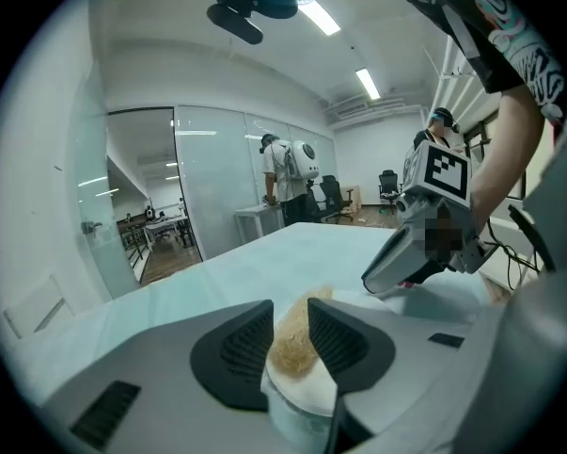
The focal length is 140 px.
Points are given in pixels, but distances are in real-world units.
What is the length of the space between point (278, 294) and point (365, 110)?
4842 mm

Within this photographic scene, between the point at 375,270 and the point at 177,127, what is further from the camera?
the point at 177,127

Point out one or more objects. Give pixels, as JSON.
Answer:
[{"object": "sponge", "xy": [295, 345]}, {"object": "plate", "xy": [305, 393]}]

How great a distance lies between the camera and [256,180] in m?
2.189

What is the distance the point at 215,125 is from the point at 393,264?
7.599 feet

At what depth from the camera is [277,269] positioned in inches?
11.69

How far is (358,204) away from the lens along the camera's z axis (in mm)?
3937

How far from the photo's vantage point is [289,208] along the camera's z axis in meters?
1.643

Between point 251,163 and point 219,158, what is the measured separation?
52.1 centimetres

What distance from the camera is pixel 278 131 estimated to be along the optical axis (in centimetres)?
241.8

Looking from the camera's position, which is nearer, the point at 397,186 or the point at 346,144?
the point at 397,186

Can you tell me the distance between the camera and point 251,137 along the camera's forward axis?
2.035 metres

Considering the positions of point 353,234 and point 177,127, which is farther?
point 177,127

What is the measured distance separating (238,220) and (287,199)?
31.31 inches

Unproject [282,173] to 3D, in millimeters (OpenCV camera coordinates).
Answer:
(-12, -576, 1487)

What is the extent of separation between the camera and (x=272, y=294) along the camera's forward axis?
227 mm

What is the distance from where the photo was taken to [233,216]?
197.0cm

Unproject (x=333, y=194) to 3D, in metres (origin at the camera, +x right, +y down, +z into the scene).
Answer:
(1.050, -0.689, 2.869)
